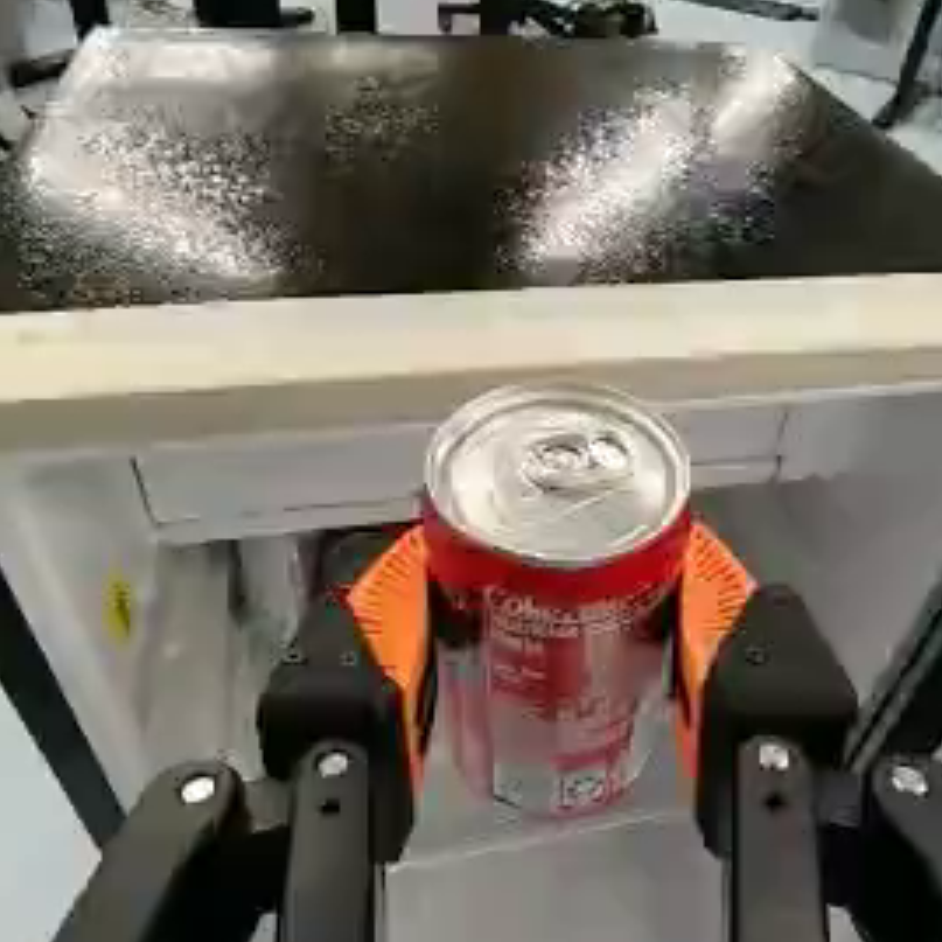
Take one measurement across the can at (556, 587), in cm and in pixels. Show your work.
Actual span ≈ 10.8 cm
Endpoints: (556, 386), (556, 814)
Span in pixels = 814 - 386 = 428 px
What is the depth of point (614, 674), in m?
0.187
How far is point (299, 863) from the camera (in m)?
0.110
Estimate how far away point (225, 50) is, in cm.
50.2
